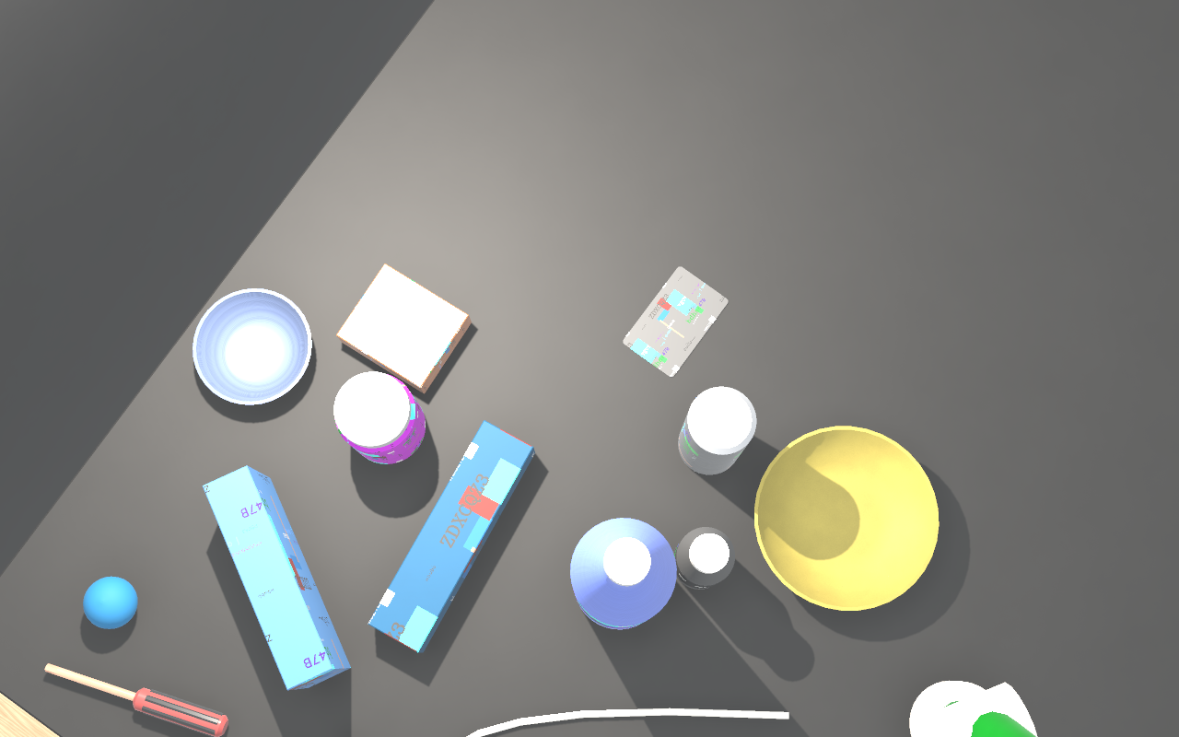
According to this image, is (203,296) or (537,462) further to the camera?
(203,296)

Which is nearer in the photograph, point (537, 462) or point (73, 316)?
point (537, 462)

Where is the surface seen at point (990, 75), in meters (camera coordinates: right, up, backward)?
(0.361, 0.264, -1.286)

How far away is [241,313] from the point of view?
1.234 meters

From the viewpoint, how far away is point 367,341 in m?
1.210

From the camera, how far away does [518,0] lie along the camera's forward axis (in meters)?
1.302

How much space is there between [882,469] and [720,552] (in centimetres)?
19.2

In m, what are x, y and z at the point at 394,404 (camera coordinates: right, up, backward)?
(-0.154, -0.029, -1.131)

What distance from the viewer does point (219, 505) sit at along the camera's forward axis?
1128mm

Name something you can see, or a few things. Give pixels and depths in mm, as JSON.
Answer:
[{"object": "bowl", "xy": [846, 518], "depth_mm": 1205}]

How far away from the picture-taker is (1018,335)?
48.80 inches

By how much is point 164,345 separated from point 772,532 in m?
0.785

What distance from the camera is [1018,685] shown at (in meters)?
1.182

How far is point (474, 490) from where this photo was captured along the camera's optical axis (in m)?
1.177

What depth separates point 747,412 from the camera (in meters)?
1.091

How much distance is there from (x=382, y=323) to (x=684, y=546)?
0.321 m

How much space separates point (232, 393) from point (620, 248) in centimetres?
35.6

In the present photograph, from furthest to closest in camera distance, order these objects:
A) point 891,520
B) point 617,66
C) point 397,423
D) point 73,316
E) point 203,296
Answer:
point 203,296
point 73,316
point 617,66
point 891,520
point 397,423
